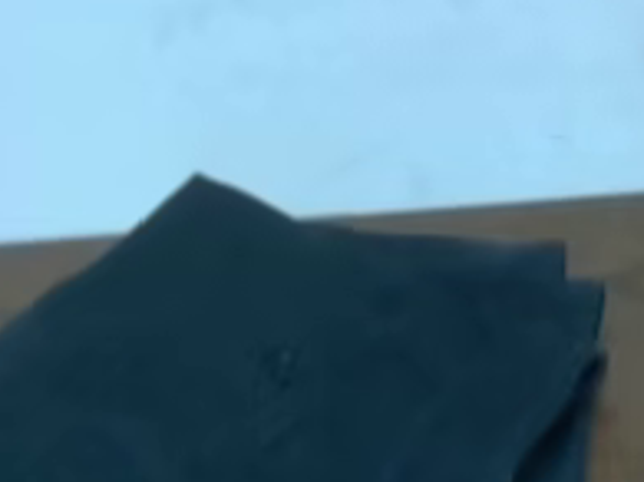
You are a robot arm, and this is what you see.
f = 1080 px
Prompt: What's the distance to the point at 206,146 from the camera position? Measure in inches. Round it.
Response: 27 in.

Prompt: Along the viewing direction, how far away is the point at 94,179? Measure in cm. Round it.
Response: Its depth is about 70 cm.

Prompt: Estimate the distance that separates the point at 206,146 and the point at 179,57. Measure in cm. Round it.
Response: About 6 cm apart.

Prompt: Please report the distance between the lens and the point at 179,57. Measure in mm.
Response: I'd say 650 mm.

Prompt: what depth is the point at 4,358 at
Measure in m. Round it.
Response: The depth is 0.46 m.

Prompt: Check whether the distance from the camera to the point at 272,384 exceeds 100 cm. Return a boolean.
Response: False

